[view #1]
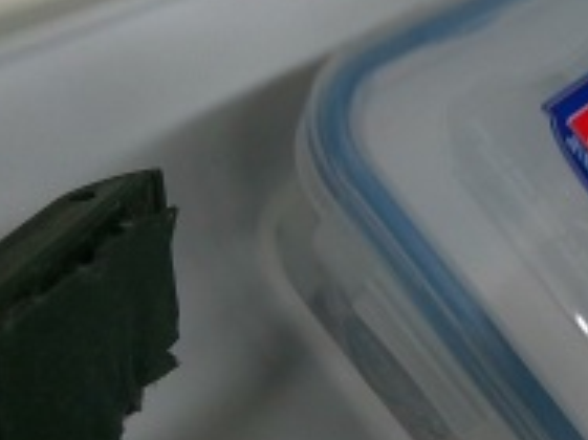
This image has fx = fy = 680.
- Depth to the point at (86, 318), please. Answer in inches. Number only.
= 3.1
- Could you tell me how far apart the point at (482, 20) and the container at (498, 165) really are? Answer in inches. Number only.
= 1.3
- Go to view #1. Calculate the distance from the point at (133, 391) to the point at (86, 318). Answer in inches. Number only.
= 0.6
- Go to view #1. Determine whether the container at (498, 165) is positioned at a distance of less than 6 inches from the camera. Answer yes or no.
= Yes
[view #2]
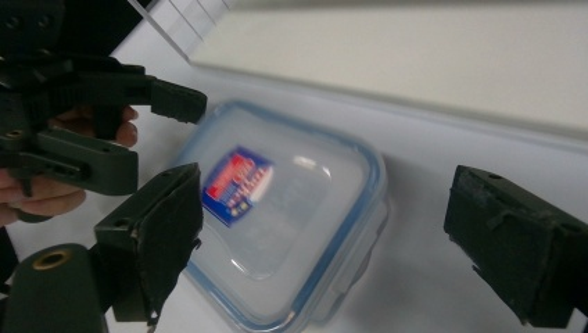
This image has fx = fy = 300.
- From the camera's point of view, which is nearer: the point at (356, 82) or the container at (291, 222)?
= container at (291, 222)
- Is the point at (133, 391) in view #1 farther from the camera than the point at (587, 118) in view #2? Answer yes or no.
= No
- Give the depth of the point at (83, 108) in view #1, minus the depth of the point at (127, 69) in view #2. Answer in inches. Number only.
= -2.8
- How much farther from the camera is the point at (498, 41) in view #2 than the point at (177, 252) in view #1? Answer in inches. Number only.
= 1.1
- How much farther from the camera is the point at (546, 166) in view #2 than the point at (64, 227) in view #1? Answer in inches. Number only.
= 2.3
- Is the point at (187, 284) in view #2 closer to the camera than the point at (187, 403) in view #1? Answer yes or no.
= No
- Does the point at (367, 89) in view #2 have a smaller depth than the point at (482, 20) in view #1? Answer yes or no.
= No
